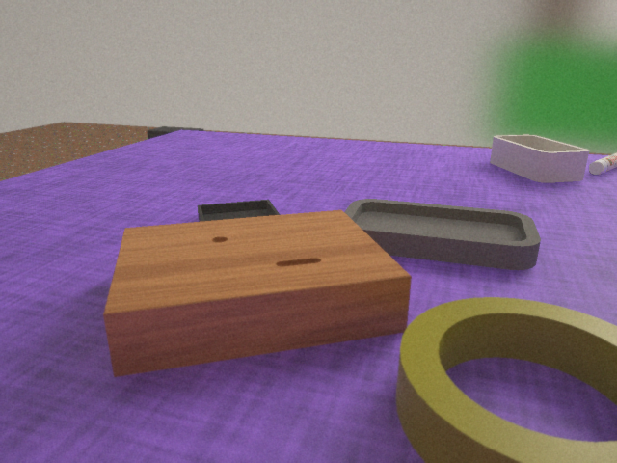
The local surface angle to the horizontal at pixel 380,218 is 0°.
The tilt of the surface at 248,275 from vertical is 90°.
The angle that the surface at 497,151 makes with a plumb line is 0°.
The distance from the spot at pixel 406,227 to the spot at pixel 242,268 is 16.6 cm.
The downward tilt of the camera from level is 21°.
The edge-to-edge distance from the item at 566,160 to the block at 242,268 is 29.7 cm.
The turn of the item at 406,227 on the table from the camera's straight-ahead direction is 73°.
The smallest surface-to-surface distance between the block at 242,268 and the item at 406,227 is 0.9 cm.
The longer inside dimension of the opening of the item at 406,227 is 12.1 cm.
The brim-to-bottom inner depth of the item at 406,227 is 0.9 cm.
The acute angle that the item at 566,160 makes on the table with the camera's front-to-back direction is 11°.
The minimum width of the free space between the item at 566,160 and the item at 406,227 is 17.6 cm.
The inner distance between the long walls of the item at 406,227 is 5.8 cm.
